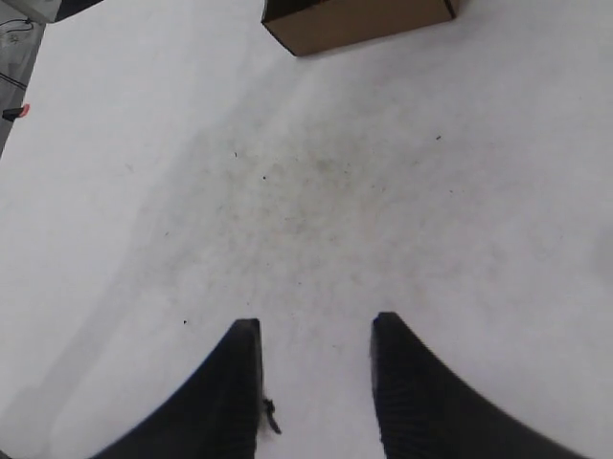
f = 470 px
Input: From the camera, how far is pixel [578, 132]?
Options: 27 cm | 50 cm
Output: 27 cm
Input: From the camera, how far is pixel [1, 276]?
Options: 100 cm | 55 cm | 30 cm
Output: 55 cm
Input: From the camera, how far is pixel [220, 402]?
Options: 4 cm | 8 cm | 16 cm
Output: 8 cm
Input: From the camera, how far is pixel [418, 206]?
Options: 88 cm | 149 cm | 31 cm | 52 cm
Output: 31 cm
Input: From the camera, how far is pixel [115, 407]?
Options: 39 cm | 64 cm
Output: 39 cm
Input: From the camera, how far is pixel [140, 386]?
Options: 23 cm | 38 cm
Output: 38 cm
Input: Please report the distance between the lens and pixel [435, 229].
Options: 63 cm | 91 cm | 43 cm | 30 cm
Output: 30 cm
